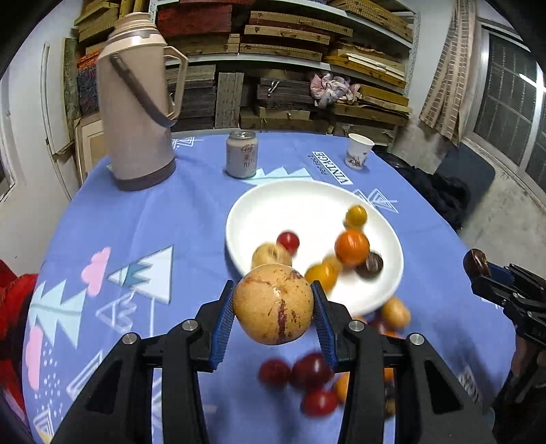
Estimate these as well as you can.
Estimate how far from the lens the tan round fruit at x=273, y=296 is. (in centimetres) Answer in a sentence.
Relative to the camera, the tan round fruit at x=273, y=296 sits at a depth of 9.2 cm.

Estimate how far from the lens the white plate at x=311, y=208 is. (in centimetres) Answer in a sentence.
Relative to the camera, the white plate at x=311, y=208 sits at a depth of 35.9 cm.

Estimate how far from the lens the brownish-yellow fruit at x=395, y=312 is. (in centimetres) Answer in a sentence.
Relative to the camera, the brownish-yellow fruit at x=395, y=312 sits at a depth of 20.2 cm.

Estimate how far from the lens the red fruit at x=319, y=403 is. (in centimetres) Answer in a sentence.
Relative to the camera, the red fruit at x=319, y=403 sits at a depth of 13.6 cm.

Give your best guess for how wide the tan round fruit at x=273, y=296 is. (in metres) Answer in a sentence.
Measured across, the tan round fruit at x=273, y=296 comes to 0.039 m.

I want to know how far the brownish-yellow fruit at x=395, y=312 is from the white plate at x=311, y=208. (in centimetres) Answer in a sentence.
The brownish-yellow fruit at x=395, y=312 and the white plate at x=311, y=208 sit about 22.0 cm from each other.

